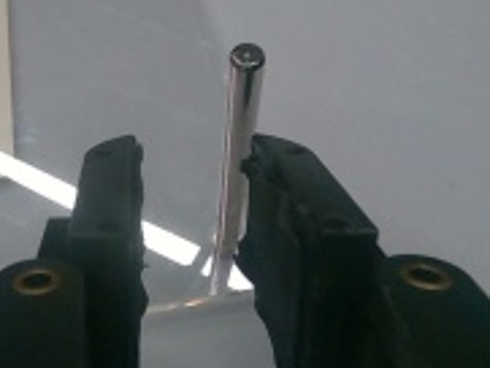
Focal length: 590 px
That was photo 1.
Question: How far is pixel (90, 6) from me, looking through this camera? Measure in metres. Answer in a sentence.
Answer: The scene depth at pixel (90, 6) is 0.200 metres.

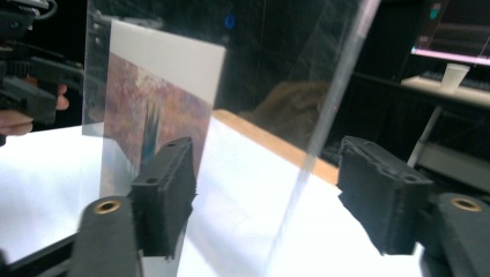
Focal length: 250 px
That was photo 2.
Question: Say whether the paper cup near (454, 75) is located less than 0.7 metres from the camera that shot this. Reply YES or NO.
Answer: NO

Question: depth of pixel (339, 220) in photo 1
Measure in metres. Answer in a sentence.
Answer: The photo places pixel (339, 220) in photo 1 at a depth of 0.079 metres.

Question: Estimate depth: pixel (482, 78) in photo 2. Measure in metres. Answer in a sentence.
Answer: The z-distance from the camera to pixel (482, 78) in photo 2 is 1.188 metres.

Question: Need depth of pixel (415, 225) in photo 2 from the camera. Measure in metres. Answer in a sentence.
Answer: Judging by eye, pixel (415, 225) in photo 2 is 0.071 metres from the camera.

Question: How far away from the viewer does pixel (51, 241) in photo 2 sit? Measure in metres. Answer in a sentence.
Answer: The depth of pixel (51, 241) in photo 2 is 0.277 metres.

